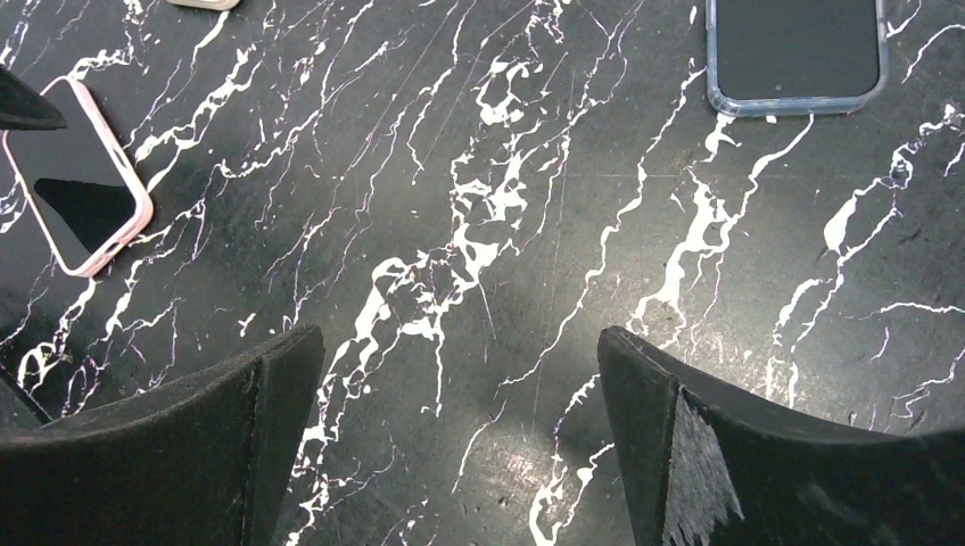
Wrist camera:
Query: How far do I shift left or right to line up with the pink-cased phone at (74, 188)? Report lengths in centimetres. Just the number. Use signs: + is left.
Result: 28
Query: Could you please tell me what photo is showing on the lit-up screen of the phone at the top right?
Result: The screen of the phone at the top right is actually dark, so no photo is showing on it.
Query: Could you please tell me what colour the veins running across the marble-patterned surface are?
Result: The veins are white.
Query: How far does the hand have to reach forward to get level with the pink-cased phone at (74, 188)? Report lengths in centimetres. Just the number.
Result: 19
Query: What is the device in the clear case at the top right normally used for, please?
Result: Making calls, messaging and using apps.
